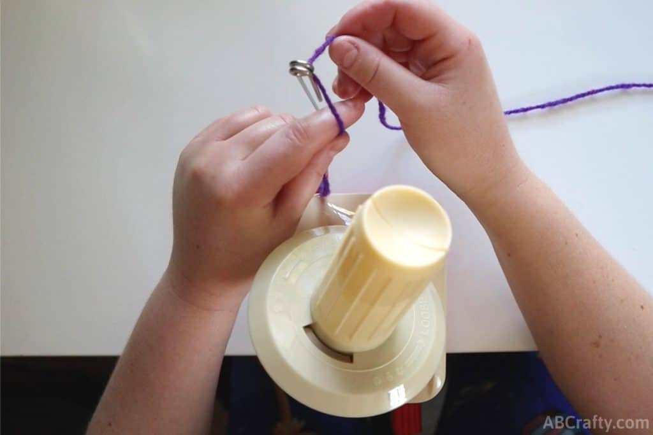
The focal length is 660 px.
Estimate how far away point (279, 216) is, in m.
0.47
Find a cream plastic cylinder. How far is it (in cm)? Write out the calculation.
Location: (380, 268)
Edge pixels: (330, 346), (427, 193)
Size in pixels = sqrt((427 - 330)^2 + (346 - 193)^2) = 181 px
Physical size ≈ 8.7 cm
Depth = focal length * physical size / size in pixels = 660 * 8.7 / 181 = 31.7 cm
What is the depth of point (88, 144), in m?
0.56
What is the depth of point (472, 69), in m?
0.48
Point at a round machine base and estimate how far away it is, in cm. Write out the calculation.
Location: (323, 362)
Edge pixels: (254, 282), (419, 392)
Size in pixels = sqrt((419 - 254)^2 + (392 - 282)^2) = 198 px
Physical size ≈ 11.9 cm
Depth = focal length * physical size / size in pixels = 660 * 11.9 / 198 = 39.7 cm
